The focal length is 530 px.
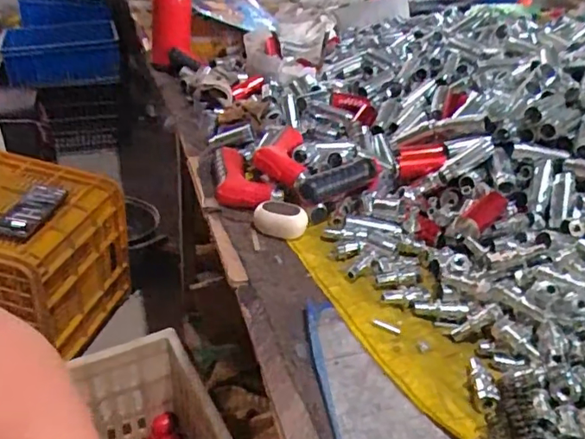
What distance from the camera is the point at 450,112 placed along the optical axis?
0.771 m

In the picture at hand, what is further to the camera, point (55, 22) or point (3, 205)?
point (55, 22)

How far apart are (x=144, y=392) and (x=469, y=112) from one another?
675 mm

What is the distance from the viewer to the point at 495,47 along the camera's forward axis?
895 millimetres

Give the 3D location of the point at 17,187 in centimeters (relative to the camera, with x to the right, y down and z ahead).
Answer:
(-57.3, -6.6, 109.7)

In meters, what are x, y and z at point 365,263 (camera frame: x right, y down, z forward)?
(0.081, 0.049, 0.595)

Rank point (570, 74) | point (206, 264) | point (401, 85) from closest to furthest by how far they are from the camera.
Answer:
point (570, 74) < point (401, 85) < point (206, 264)

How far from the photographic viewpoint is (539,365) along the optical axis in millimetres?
461

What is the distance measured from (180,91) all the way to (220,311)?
0.464m

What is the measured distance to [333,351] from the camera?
1.625 feet

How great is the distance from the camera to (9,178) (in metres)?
1.117

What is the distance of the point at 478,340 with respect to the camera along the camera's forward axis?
0.517 m

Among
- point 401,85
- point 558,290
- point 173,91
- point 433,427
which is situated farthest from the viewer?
point 173,91

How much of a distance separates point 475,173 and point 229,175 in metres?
0.315

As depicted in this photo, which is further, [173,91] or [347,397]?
[173,91]

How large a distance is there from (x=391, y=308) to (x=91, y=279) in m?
0.773

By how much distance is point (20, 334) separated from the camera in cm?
34.7

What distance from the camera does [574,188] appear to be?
637 mm

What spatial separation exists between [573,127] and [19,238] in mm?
894

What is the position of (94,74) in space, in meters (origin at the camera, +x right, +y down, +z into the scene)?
(-0.725, -0.530, 1.934)

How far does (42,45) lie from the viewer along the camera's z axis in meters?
1.759

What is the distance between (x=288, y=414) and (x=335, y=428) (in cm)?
4.0

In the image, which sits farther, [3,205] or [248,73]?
[3,205]
